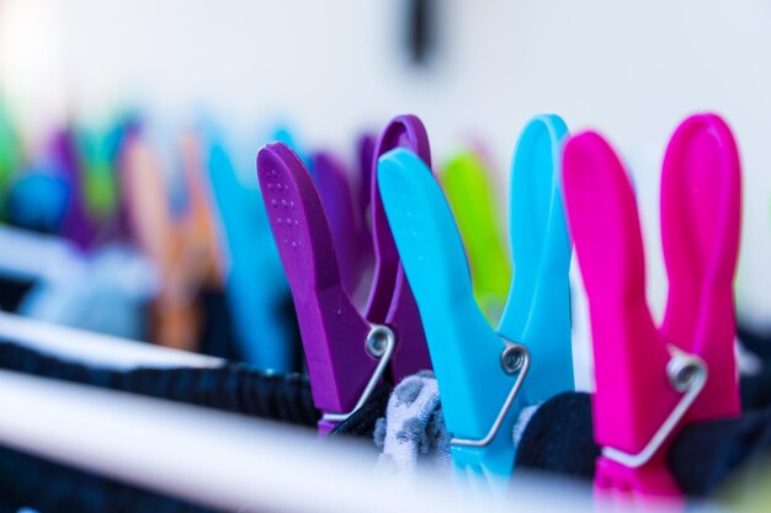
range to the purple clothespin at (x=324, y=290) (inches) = 11.5
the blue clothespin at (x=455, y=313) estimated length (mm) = 66
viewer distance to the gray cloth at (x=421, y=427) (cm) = 28.7
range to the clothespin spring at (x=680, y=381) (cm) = 25.5
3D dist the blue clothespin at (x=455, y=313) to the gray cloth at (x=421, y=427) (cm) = 3.1
